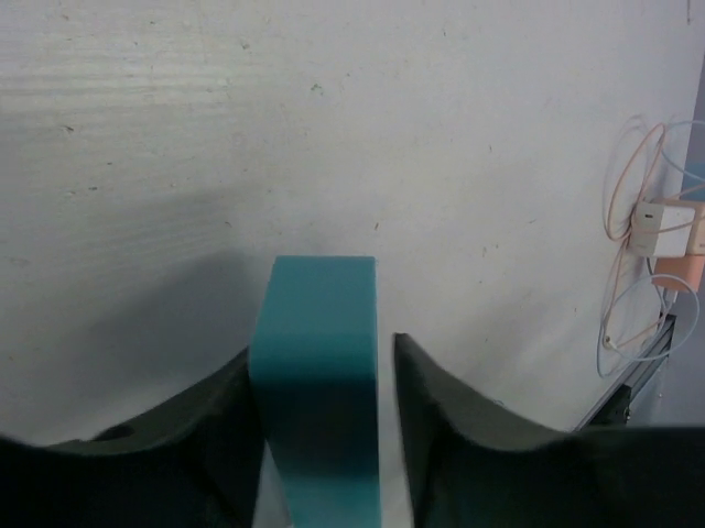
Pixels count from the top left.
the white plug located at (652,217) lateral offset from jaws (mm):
right: 311
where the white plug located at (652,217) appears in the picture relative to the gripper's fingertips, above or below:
above
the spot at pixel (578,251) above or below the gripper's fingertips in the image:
above
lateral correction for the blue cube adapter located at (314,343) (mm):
left: 3
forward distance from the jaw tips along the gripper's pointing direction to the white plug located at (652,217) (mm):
247
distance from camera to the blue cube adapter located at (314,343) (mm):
106
